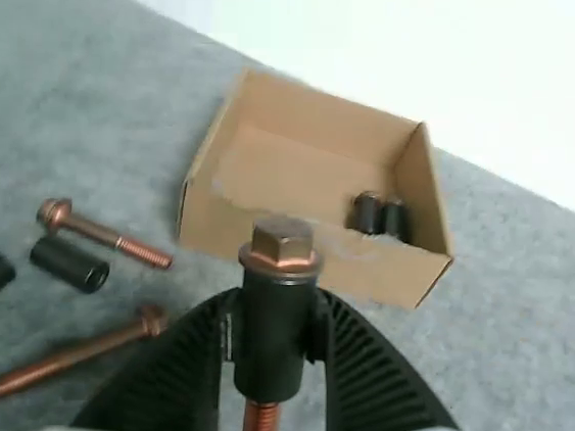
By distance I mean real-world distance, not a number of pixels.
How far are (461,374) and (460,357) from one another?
0.011 metres

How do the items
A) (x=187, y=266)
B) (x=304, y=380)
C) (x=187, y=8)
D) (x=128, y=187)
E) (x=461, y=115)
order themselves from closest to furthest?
(x=304, y=380) → (x=187, y=266) → (x=128, y=187) → (x=461, y=115) → (x=187, y=8)

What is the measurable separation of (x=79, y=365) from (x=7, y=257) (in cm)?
7.5

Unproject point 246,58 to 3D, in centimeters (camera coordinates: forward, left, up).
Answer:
(48.1, 4.2, 16.3)

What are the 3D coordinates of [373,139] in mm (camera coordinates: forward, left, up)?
(376, -71, 63)

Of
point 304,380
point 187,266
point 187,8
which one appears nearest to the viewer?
point 304,380

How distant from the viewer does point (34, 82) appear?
0.353 metres

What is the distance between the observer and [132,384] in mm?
86

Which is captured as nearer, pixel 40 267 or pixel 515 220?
pixel 40 267

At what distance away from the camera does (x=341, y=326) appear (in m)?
0.112

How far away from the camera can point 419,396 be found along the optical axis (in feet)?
0.282

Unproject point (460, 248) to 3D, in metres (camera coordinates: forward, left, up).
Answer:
(0.339, -0.128, -0.025)

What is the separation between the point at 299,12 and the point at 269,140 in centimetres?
15.1

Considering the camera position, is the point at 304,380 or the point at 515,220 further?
the point at 515,220

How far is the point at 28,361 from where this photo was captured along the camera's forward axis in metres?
0.202

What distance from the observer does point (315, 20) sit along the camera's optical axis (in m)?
0.439

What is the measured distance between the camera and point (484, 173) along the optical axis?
0.435 meters

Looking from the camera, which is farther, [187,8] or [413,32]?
[187,8]

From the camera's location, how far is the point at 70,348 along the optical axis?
203 millimetres

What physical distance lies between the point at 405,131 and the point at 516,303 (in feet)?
0.500

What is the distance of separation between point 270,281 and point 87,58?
36.7 cm

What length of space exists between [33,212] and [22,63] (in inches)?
6.72

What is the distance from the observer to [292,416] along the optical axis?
0.212 m
